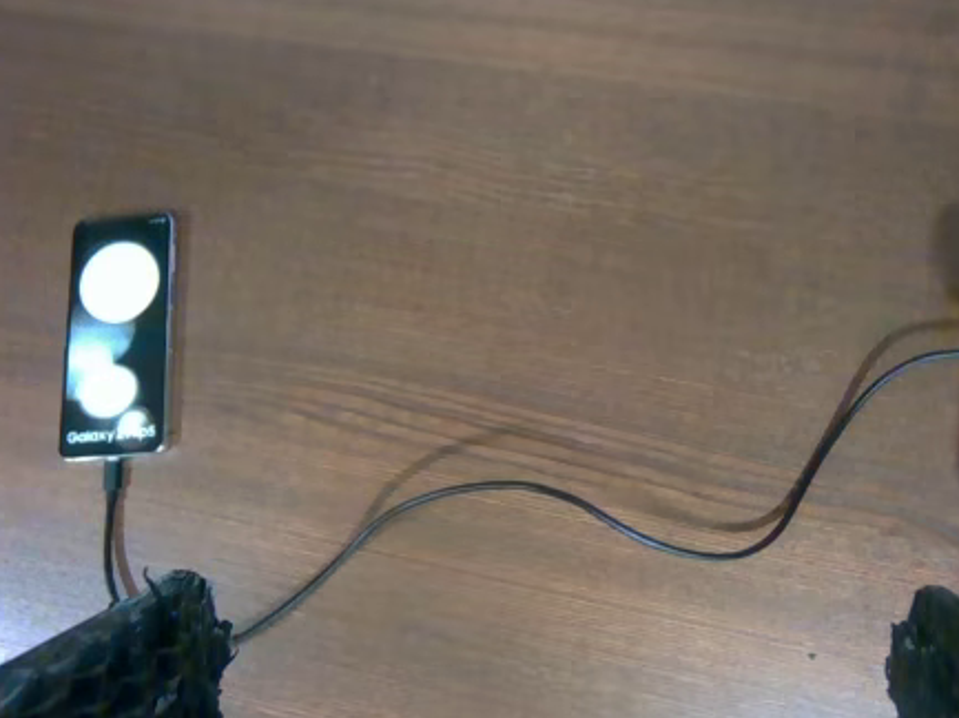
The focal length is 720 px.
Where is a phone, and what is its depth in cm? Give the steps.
Position in the image: (116, 422)
Opposite edges: (115, 456), (119, 218)
Apparent size = sqrt((119 - 115)^2 + (456 - 218)^2) = 238 px
True size ≈ 16.4 cm
Distance from the camera = focal length * true size / apparent size = 720 * 16.4 / 238 = 49.6 cm
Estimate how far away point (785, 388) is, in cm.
45.0
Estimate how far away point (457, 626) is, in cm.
42.9
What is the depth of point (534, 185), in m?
0.49
